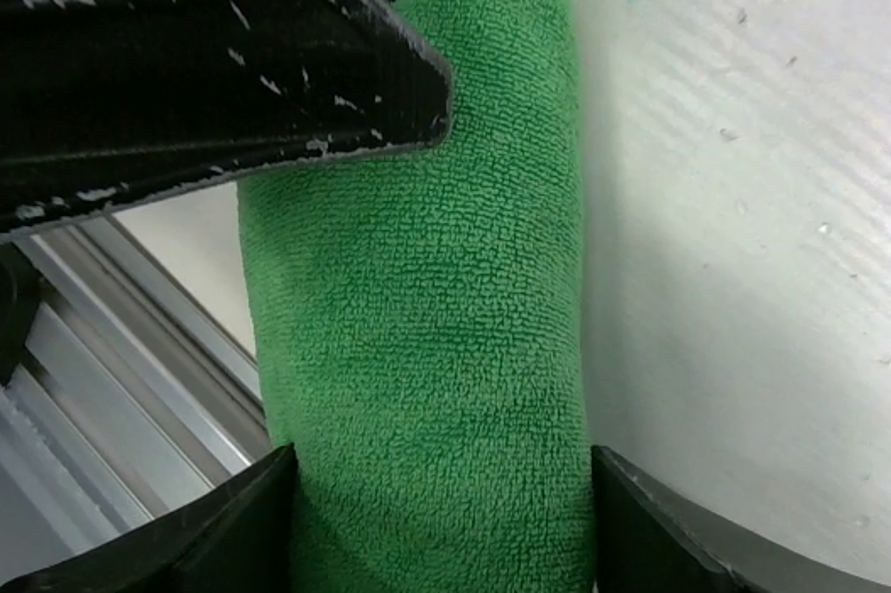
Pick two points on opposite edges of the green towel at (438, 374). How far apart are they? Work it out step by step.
True size ≈ 6.4 cm
Edges: (261, 382), (580, 368)
Size in pixels = √((580 - 261)² + (382 - 368)²) = 319 px
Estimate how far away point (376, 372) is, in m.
0.119
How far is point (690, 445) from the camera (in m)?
0.152
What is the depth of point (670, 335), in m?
0.152
